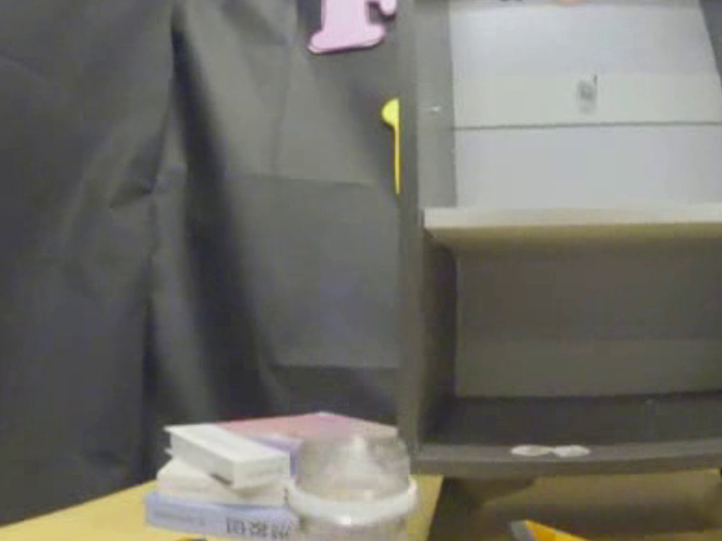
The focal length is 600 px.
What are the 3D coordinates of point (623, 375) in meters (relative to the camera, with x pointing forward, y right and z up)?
(0.699, 0.336, -0.158)

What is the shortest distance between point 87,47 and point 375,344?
0.922 meters

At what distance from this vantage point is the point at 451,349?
685mm

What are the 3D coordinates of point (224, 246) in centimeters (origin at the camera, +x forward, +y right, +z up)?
(119.0, -28.1, 5.4)

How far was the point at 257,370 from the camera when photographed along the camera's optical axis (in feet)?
3.718

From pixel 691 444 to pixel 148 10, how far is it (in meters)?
1.454

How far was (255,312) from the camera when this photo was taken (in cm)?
115.1

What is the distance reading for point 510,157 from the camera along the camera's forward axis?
29.85 inches

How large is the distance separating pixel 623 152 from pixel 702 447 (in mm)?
469

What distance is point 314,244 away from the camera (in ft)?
3.779

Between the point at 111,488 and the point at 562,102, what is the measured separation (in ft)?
3.735

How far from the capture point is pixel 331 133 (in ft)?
3.955

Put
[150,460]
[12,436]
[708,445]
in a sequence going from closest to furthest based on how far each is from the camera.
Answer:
1. [708,445]
2. [12,436]
3. [150,460]

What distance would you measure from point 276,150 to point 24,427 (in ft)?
2.664

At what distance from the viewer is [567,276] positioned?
722mm

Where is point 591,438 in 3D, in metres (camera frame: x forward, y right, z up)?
(0.491, 0.210, -0.176)

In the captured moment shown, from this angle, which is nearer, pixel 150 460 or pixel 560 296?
pixel 560 296

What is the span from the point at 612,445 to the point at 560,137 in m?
0.474

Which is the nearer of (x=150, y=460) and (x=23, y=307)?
(x=23, y=307)

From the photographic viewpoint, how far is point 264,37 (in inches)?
51.33

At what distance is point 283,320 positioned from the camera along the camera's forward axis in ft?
3.727

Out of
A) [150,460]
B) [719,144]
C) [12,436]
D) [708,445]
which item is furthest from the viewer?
[150,460]

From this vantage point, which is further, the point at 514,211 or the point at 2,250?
the point at 2,250
